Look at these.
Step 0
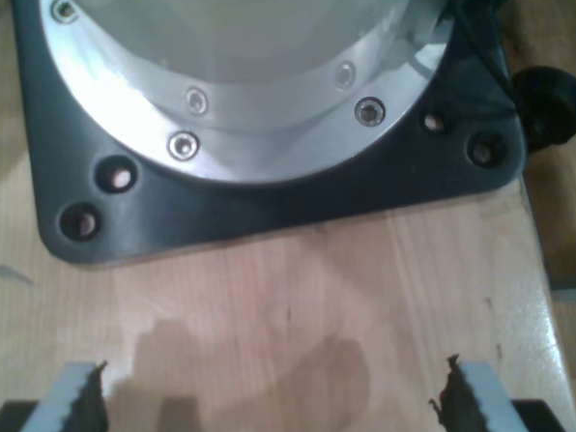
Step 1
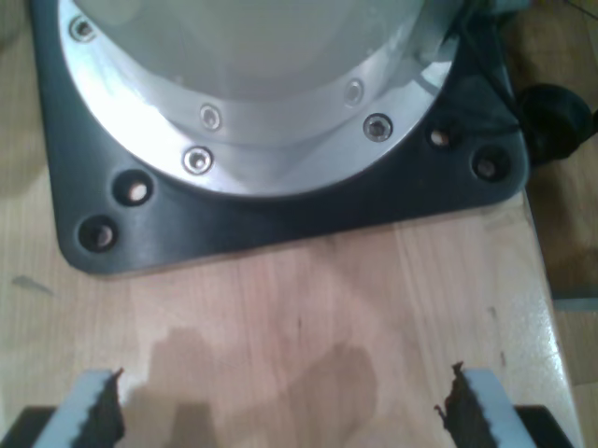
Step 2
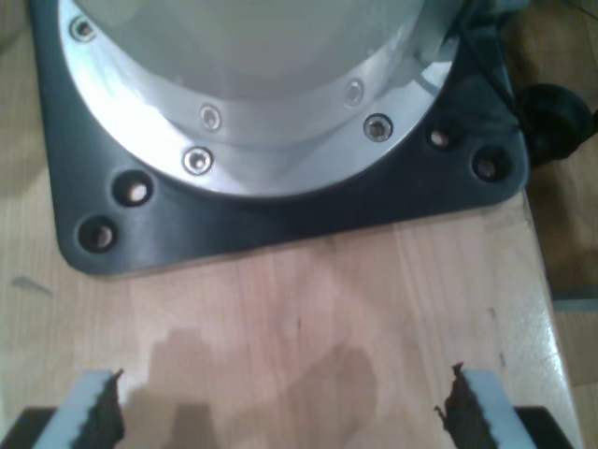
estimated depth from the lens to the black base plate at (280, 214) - 0.177 m
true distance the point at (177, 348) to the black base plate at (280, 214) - 0.052 m
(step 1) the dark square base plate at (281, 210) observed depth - 0.177 m
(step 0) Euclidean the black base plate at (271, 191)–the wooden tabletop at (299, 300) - 0.034 m
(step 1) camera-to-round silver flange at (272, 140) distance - 0.165 m
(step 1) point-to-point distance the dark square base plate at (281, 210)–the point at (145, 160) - 0.043 m
